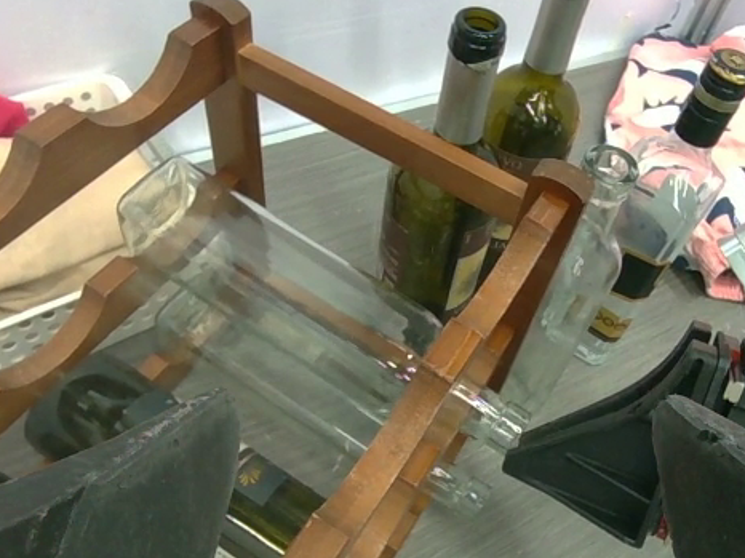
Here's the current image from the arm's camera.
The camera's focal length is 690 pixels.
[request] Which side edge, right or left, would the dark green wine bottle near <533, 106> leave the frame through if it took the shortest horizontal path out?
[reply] Right.
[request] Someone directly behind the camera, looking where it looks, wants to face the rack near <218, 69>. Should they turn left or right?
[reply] Left.
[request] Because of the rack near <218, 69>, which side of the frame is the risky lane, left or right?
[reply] Left.
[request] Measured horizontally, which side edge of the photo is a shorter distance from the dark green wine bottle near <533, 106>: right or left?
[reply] Right.
